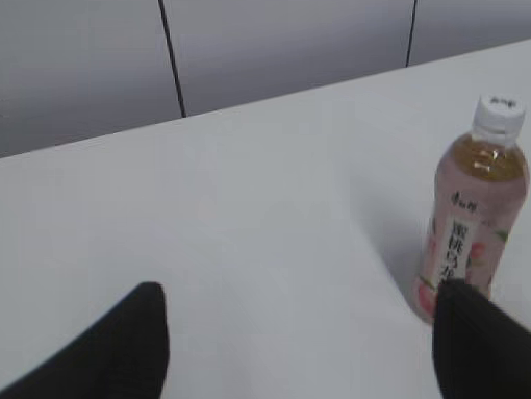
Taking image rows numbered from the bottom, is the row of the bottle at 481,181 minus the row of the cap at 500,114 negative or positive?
Negative.
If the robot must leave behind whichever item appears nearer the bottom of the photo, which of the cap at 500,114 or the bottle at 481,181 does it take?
The cap.
